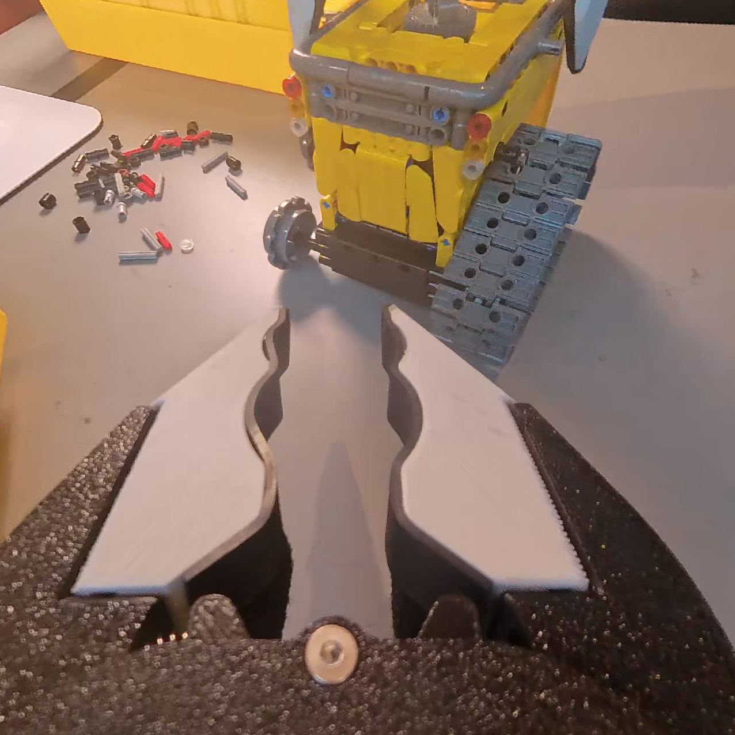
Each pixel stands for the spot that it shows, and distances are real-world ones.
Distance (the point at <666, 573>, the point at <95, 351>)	0.254 meters.
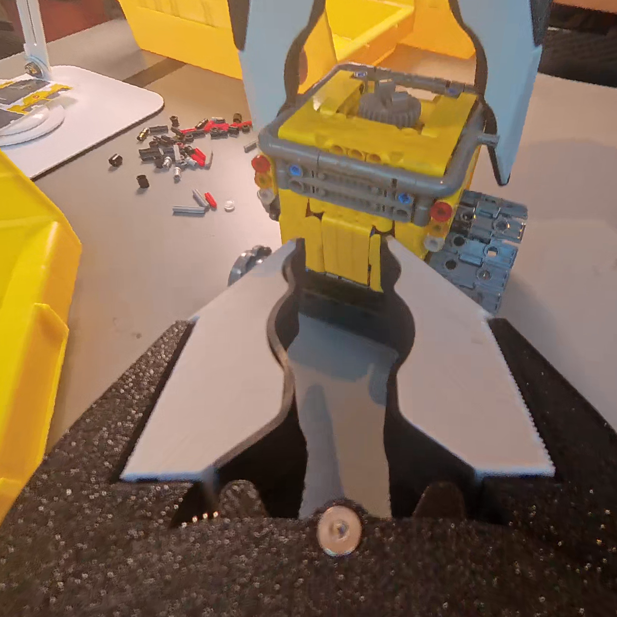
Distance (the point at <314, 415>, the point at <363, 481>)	0.039 meters.
